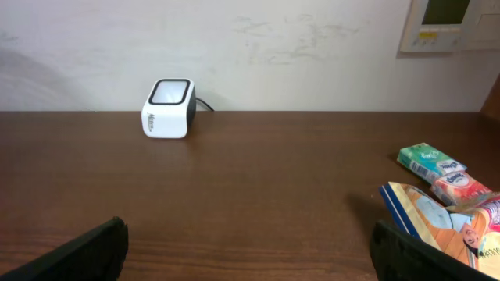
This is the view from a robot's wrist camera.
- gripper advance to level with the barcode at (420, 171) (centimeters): 26.0
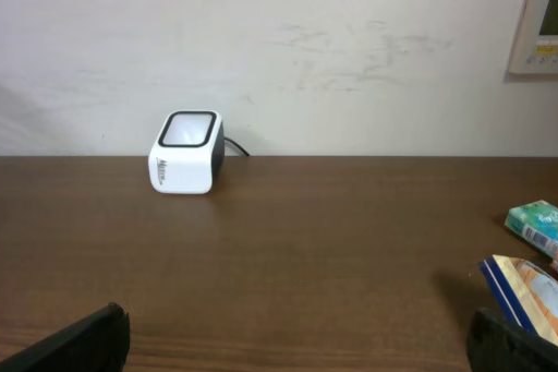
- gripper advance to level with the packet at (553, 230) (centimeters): 25.8
